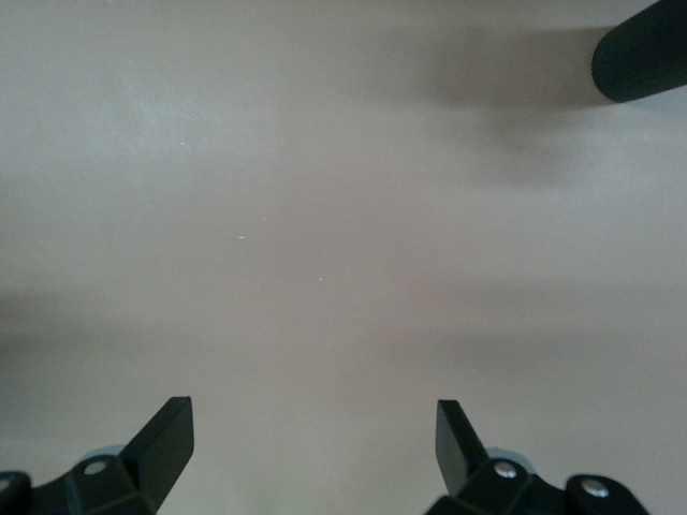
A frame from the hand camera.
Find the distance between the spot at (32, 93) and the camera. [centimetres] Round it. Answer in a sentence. The distance from the camera to the spot at (32, 93) is 53 cm.
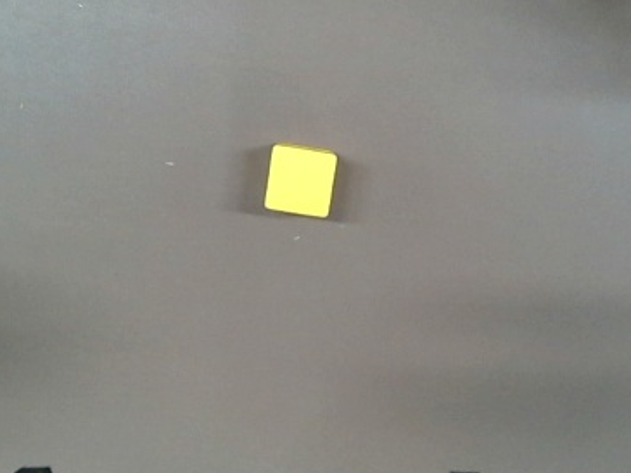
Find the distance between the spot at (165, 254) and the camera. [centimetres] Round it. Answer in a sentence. The distance from the camera to the spot at (165, 254) is 57 cm.
